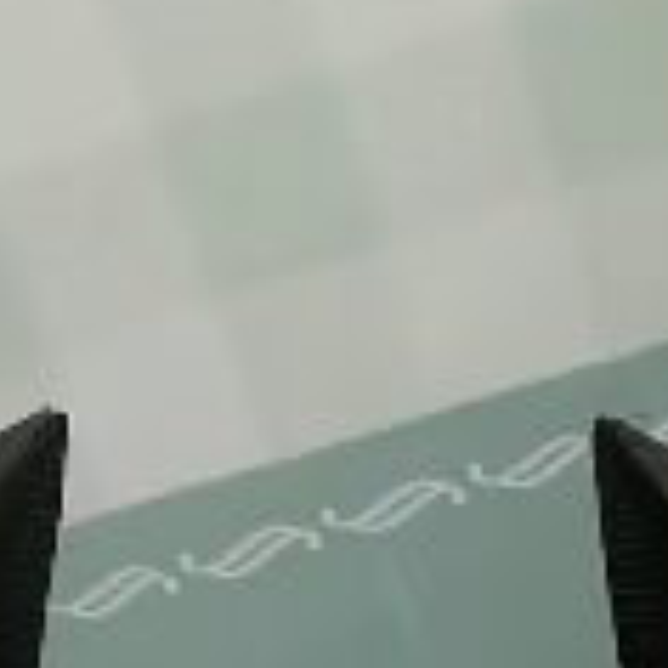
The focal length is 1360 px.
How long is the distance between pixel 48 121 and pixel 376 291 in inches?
3.07

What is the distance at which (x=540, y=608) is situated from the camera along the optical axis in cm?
31.4

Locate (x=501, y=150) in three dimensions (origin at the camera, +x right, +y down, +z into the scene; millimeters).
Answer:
(35, -38, 283)

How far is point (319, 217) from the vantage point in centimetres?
28.8

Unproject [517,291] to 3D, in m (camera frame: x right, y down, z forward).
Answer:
(0.040, -0.009, 0.292)

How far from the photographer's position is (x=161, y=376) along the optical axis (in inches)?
11.81

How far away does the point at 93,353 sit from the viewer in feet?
0.980

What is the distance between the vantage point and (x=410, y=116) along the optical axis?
281 mm

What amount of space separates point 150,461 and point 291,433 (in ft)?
0.106

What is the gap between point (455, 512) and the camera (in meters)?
0.308

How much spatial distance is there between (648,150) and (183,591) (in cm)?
14.3

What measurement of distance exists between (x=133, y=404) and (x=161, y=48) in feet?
0.259

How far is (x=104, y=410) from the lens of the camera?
303 mm

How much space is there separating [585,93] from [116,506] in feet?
0.453

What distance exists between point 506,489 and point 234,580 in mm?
65

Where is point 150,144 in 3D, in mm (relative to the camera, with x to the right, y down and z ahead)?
(-39, -40, 284)

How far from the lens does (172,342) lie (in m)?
0.298

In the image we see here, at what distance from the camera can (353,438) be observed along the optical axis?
11.94 inches
